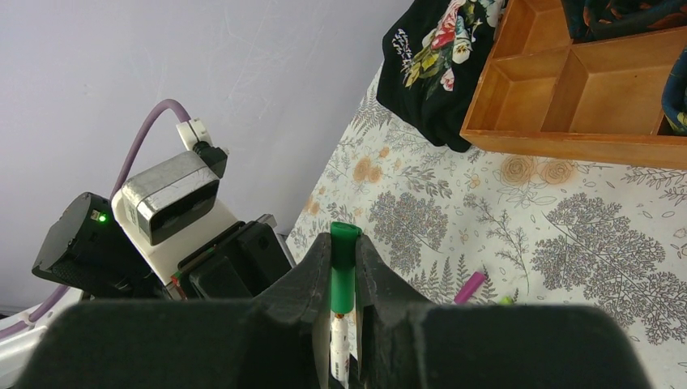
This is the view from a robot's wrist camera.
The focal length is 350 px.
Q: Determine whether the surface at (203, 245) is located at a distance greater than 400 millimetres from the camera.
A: no
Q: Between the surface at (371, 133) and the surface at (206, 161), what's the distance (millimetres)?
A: Close to 443 millimetres.
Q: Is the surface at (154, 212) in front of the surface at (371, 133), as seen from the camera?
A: yes
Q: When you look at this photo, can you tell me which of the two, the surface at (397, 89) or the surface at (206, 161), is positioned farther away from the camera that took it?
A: It would be the surface at (397, 89).
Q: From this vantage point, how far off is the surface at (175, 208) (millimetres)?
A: Roughly 178 millimetres.
